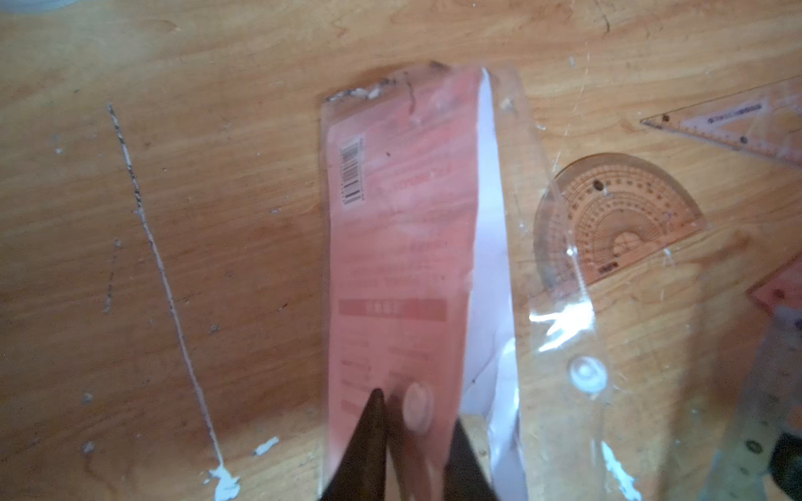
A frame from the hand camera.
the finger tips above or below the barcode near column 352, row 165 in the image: Below
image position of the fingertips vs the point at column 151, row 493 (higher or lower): Higher
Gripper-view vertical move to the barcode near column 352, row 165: Up
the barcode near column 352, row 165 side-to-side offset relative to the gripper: Left 2.5 cm
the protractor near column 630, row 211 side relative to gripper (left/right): Right
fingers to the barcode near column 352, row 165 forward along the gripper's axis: 7.0 cm
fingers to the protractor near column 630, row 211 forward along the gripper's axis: 8.2 cm
